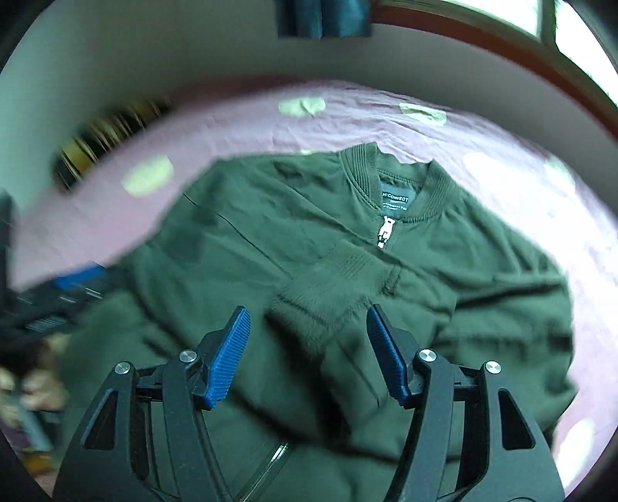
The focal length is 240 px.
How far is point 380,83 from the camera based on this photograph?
0.553 meters

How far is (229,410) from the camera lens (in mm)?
133

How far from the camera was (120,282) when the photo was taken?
189 mm

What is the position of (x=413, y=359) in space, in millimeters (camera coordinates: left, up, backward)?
(-36, -39, -72)

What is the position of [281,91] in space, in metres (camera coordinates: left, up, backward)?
(0.071, 0.398, -0.507)

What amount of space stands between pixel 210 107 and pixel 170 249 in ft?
1.504

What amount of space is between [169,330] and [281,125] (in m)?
0.382

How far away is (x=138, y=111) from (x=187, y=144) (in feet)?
1.063

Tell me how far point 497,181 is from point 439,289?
0.260m

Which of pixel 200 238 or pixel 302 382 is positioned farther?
pixel 200 238

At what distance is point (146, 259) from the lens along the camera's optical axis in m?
0.208

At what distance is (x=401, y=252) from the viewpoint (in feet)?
0.729

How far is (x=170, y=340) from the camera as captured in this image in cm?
16.2

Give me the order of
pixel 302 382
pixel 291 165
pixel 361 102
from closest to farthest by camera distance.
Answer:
pixel 302 382
pixel 291 165
pixel 361 102

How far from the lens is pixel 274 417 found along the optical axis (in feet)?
0.430

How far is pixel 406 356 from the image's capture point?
0.074 meters

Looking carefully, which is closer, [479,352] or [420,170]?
[479,352]
